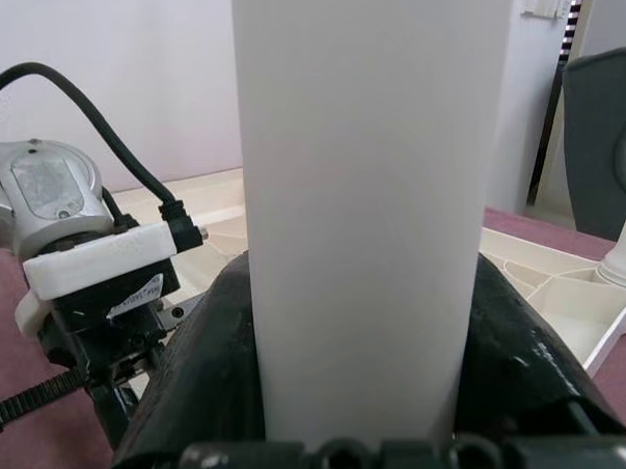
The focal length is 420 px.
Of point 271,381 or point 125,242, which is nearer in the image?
point 271,381

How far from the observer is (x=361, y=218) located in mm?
59

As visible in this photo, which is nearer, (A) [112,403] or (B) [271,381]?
(B) [271,381]

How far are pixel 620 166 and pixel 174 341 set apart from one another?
1200 millimetres

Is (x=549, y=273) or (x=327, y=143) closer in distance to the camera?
(x=327, y=143)

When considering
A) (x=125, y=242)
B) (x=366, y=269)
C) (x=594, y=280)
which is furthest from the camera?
(x=594, y=280)

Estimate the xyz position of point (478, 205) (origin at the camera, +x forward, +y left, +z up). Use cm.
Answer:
(6.2, -2.5, 0.4)

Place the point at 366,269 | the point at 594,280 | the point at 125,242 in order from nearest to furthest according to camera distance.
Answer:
1. the point at 366,269
2. the point at 125,242
3. the point at 594,280

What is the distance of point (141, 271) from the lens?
0.176 metres

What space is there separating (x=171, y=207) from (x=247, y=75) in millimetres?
127

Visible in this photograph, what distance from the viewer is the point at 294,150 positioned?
6.1 centimetres

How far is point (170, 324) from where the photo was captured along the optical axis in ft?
0.645

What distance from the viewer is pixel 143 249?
160mm

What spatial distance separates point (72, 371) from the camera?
16.9cm

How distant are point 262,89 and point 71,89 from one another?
205 mm

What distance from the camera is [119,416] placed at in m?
0.175

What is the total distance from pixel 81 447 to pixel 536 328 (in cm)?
26.6

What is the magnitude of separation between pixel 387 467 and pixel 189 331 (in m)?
0.034

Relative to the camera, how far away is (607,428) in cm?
6.2

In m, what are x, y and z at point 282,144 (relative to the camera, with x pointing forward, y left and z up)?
(0.062, 0.004, 0.014)

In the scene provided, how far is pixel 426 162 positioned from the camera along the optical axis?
6.0cm

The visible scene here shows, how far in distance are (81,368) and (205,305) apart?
0.414 ft

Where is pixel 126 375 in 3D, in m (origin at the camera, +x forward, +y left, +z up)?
(0.184, 0.083, -0.062)
